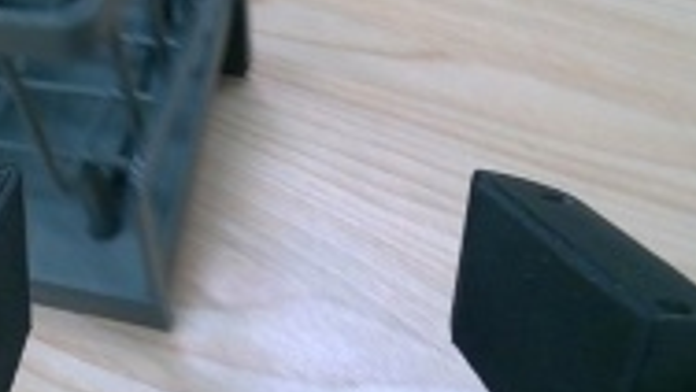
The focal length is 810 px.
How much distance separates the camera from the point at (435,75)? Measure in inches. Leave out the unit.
10.1
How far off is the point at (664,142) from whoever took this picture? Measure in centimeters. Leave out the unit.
24.5
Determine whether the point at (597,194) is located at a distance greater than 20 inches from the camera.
no
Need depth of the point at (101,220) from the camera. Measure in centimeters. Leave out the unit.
19.4
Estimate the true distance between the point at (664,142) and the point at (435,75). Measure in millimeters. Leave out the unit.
65
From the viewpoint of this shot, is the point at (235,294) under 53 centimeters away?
yes
